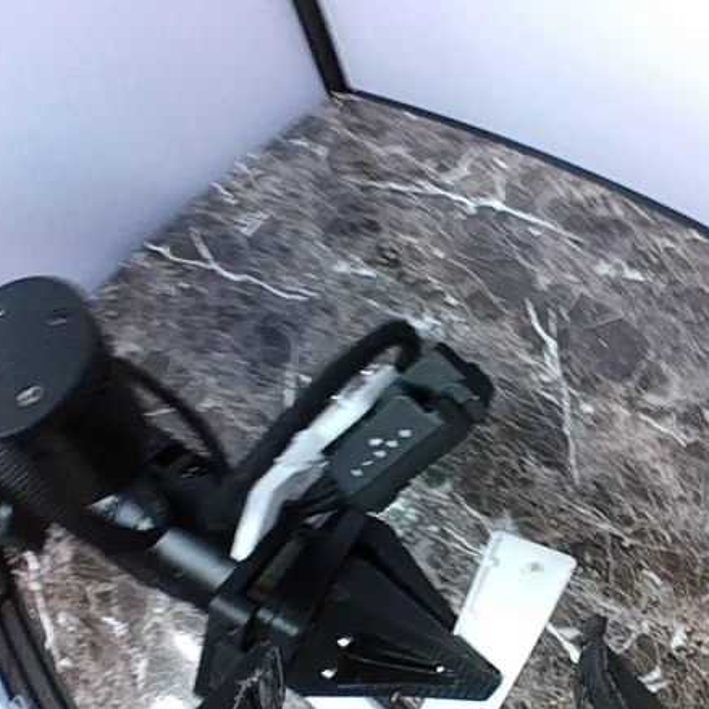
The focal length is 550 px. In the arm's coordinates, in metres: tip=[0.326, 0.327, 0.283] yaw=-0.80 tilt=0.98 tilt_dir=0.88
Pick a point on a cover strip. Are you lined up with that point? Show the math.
Cover strip: at (514, 590)
Spot straight below the gripper: (477, 675)
Gap right in the picture: about 0.015 m
Gap up in the picture: about 0.030 m
Picture right, in the arm's axes = (cos(yaw), sin(yaw)) = (cos(-0.80), sin(-0.80)) = (0.697, -0.717)
Picture up, in the arm's axes = (-sin(yaw), cos(yaw)) = (0.717, 0.697)
Move = gap right * picture right + gap up * picture up = 0.015 * (0.697, -0.717) + 0.030 * (0.717, 0.697) = (0.032, 0.010) m
New position = tip + move = (0.326, 0.327) + (0.032, 0.010) = (0.358, 0.337) m
Distance to move = sqrt(0.032^2 + 0.010^2) = 0.034 m
Lined up (within 0.02 m)? 0.034 >= 0.02, so no
